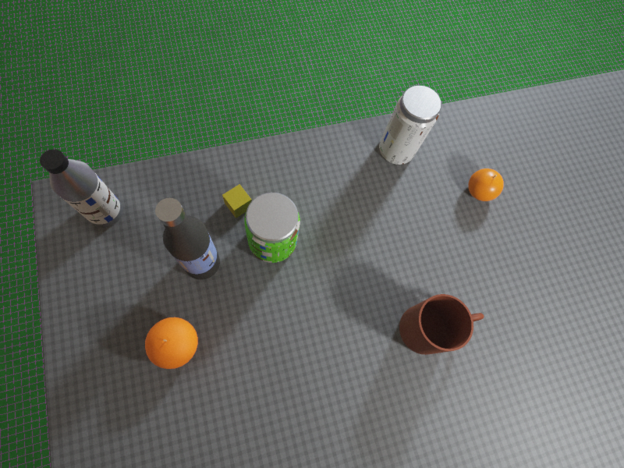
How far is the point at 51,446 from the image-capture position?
581mm

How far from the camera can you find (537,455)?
633 millimetres

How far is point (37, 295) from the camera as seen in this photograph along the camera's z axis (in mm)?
1360

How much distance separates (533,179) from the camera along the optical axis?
801 millimetres

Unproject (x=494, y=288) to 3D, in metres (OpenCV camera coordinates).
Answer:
(0.323, 0.098, 0.718)

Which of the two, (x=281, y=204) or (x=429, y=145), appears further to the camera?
(x=429, y=145)

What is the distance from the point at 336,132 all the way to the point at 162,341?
49.2 cm

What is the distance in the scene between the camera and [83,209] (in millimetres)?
619

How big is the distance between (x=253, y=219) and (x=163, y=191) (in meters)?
0.226

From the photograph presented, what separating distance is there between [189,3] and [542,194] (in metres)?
1.745

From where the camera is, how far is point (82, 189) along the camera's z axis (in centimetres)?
57.8

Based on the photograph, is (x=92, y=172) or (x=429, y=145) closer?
(x=92, y=172)

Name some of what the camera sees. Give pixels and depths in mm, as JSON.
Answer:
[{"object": "jar", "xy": [272, 227], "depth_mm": 598}, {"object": "mug", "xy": [437, 325], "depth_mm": 683}, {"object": "block", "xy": [237, 200], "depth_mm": 693}, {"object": "bottle", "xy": [187, 240], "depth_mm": 527}]

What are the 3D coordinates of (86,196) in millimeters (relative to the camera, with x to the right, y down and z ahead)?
(-330, -54, 594)

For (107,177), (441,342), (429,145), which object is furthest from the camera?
(429,145)

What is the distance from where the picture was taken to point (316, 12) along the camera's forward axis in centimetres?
188.3

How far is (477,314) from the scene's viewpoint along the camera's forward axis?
612mm

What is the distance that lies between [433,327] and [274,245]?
305mm
